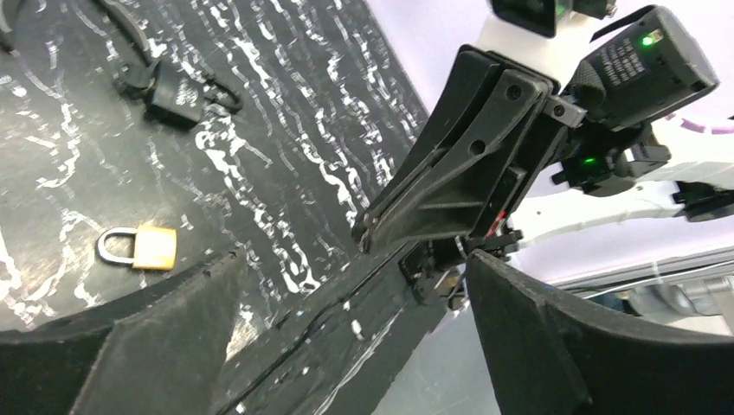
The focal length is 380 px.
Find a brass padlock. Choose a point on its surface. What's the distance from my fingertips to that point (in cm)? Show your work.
Where the fingertips would meet: at (354, 255), depth ≈ 14.9 cm
Brass padlock: at (154, 248), depth ≈ 31.6 cm
Forward = object depth - fingertip depth = 31.6 - 14.9 = 16.7 cm
Right of the fingertips ≈ -17.2 cm
Down from the fingertips ≈ 1.4 cm
Distance = √(forward² + right² + down²) = √(16.7² + (-17.2)² + 1.4²) = 24.0 cm
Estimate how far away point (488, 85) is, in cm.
20.3
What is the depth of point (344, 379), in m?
0.417
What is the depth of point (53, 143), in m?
0.302
